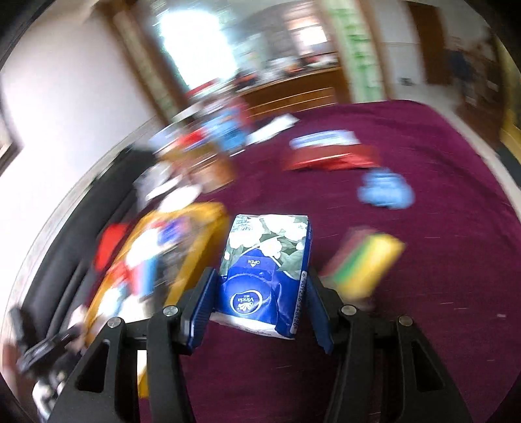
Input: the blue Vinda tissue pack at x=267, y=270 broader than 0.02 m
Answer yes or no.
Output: Yes
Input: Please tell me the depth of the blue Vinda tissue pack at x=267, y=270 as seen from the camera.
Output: 107 mm
